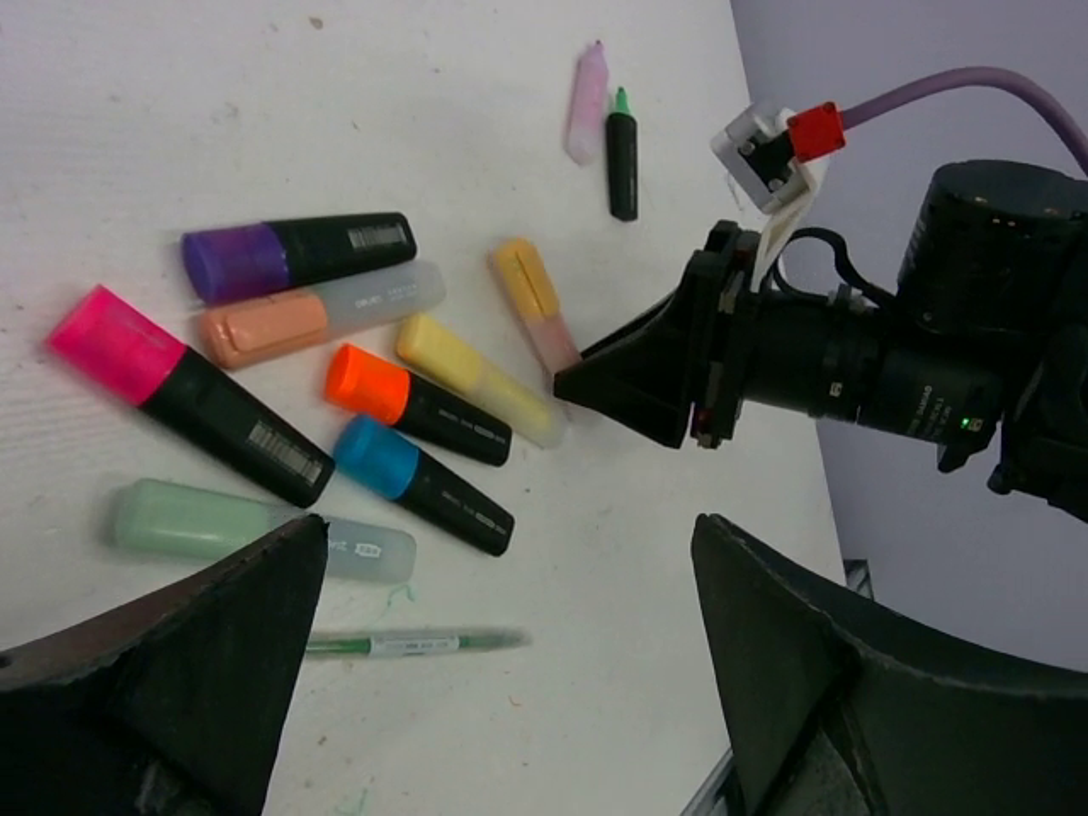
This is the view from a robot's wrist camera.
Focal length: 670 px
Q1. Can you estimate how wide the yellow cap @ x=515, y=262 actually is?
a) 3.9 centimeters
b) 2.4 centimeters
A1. b

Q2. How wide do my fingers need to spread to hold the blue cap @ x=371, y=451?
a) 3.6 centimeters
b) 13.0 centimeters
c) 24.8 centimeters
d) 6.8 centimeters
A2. a

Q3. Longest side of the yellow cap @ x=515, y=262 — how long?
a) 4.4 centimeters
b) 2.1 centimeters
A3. a

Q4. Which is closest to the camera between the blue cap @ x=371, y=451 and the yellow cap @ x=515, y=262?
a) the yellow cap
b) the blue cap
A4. b

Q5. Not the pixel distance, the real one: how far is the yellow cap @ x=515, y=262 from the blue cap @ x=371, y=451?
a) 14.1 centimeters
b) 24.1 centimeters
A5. a

